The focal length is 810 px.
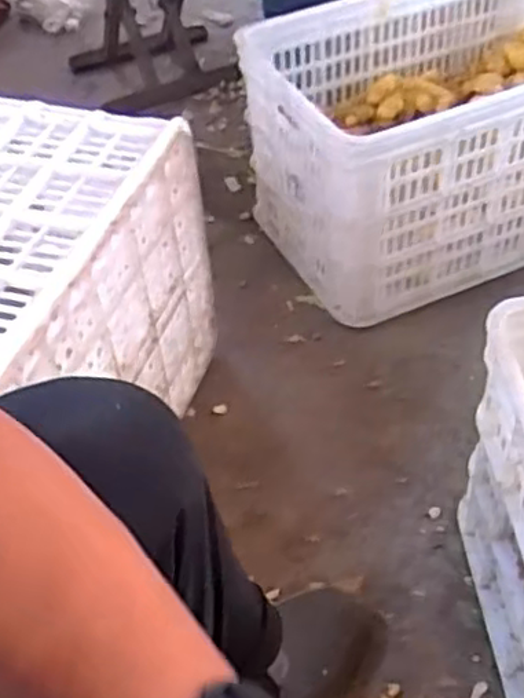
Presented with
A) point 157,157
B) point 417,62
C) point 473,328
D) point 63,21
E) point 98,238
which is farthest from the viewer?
point 63,21

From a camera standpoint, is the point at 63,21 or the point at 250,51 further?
the point at 63,21

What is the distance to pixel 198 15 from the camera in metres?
1.873

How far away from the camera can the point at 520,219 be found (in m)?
1.151

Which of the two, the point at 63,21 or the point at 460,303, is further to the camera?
the point at 63,21

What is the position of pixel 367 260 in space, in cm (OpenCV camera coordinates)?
(13.6, -10.9, 104.9)

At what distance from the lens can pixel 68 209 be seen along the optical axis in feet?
2.602

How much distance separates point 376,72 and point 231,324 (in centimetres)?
46.8

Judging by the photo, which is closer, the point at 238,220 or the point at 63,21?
the point at 238,220

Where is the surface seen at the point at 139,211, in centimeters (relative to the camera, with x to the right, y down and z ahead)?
(-12.0, -13.2, 81.6)

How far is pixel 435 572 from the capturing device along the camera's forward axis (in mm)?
849

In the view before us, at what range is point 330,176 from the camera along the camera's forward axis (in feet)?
3.338

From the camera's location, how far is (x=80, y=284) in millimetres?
728

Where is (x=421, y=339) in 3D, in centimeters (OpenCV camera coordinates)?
(21.8, -1.0, 110.5)

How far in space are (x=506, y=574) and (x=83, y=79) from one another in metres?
1.446

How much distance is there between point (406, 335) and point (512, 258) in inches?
8.41

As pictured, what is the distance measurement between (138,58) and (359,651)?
4.391 feet

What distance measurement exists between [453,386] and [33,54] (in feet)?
4.442

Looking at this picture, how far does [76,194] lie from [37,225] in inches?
2.27

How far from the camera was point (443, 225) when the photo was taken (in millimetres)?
1092

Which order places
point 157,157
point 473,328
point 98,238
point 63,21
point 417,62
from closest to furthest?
1. point 98,238
2. point 157,157
3. point 473,328
4. point 417,62
5. point 63,21

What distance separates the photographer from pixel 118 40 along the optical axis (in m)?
1.703

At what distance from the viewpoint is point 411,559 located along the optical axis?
0.850 meters
